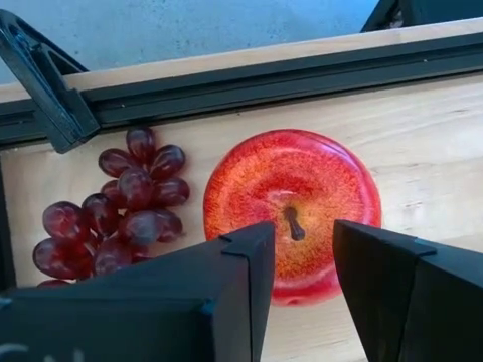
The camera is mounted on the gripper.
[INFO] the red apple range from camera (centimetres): 12.8
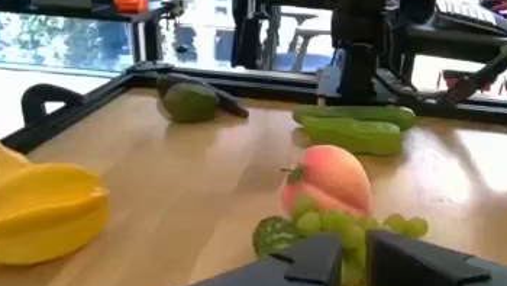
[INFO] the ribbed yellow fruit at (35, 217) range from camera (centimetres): 34.3
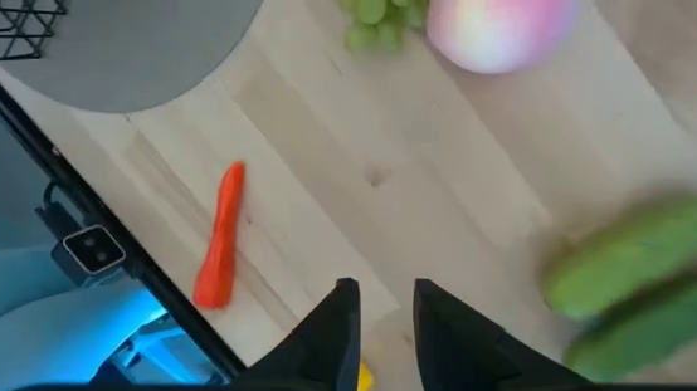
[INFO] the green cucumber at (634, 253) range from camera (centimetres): 25.4
